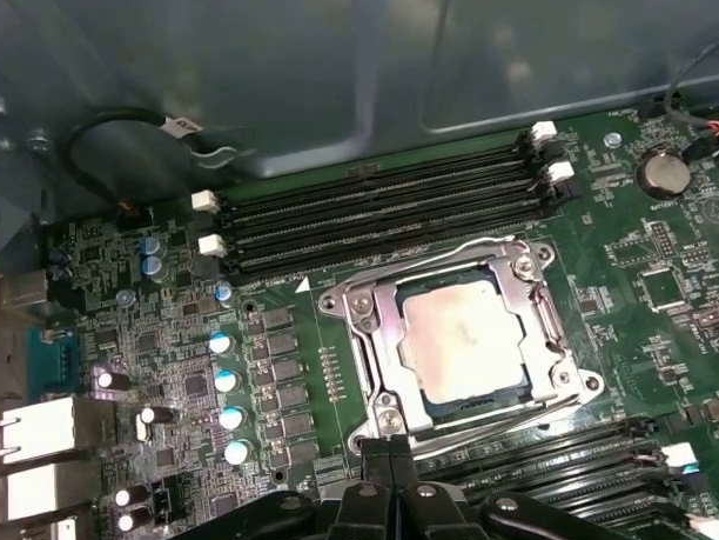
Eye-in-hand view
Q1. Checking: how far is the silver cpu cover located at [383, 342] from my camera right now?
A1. From the viewpoint of this photo, the silver cpu cover located at [383, 342] is 18.2 centimeters away.

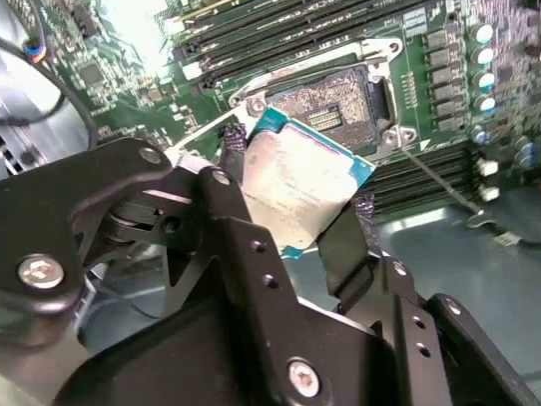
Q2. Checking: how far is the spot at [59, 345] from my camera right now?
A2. From the viewpoint of this photo, the spot at [59, 345] is 6.1 centimeters away.

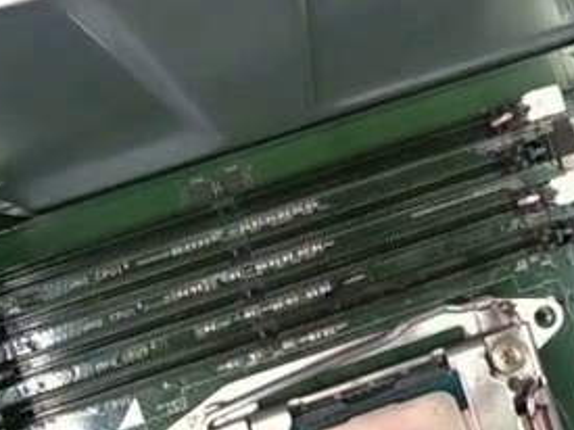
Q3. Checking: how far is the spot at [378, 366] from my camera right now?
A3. From the viewpoint of this photo, the spot at [378, 366] is 19.8 centimeters away.

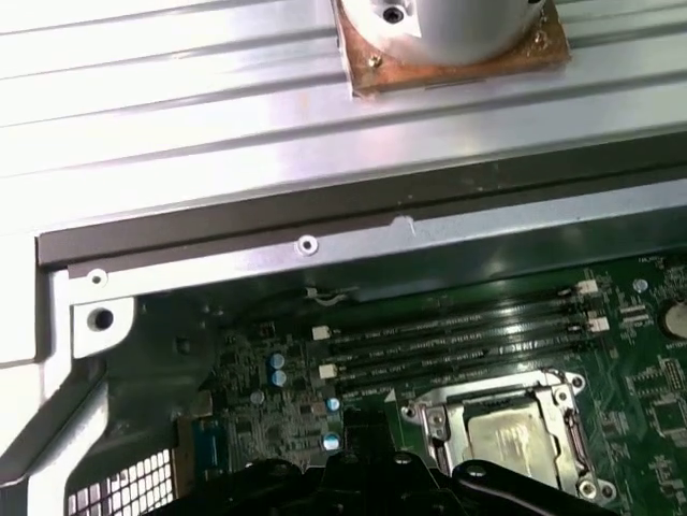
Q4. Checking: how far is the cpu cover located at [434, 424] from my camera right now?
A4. From the viewpoint of this photo, the cpu cover located at [434, 424] is 22.5 centimeters away.

